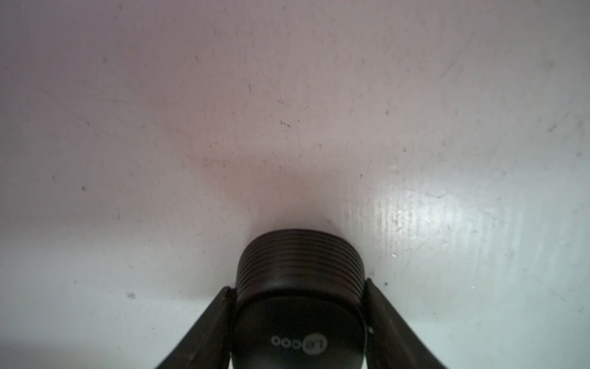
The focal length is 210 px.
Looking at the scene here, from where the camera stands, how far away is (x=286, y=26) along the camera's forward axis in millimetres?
78

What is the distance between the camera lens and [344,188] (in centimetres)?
9.2

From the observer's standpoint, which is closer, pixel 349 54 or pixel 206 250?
pixel 349 54

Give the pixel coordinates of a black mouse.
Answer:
[298,287]

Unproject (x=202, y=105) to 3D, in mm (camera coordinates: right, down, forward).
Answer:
(-40, -31, 89)

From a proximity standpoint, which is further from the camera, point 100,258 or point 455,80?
point 100,258

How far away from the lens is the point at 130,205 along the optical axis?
0.105 meters

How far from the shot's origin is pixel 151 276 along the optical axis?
11.6cm

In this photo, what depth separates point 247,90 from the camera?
0.086m

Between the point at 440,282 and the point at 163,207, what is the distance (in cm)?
14.0

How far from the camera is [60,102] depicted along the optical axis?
9.6 cm

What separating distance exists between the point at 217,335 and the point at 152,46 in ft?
0.363

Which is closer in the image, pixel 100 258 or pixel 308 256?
pixel 308 256

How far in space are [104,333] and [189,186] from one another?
117mm

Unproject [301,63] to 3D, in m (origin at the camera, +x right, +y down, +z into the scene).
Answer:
(0.002, -0.043, 0.081)

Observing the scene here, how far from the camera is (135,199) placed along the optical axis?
104mm

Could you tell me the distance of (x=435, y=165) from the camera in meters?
0.085

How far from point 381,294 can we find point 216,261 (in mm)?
81
